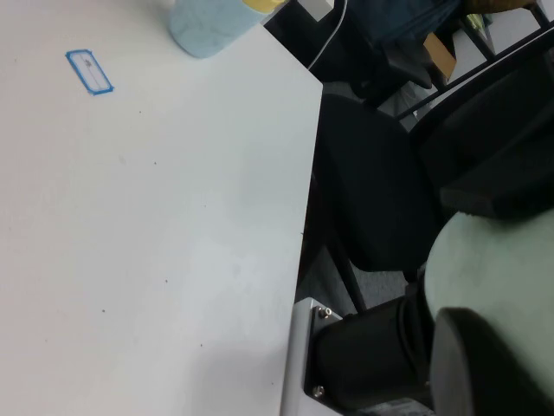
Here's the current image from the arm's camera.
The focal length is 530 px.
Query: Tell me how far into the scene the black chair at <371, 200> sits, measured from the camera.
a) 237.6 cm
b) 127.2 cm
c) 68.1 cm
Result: b)
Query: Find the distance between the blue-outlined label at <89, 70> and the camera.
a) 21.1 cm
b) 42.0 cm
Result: b)
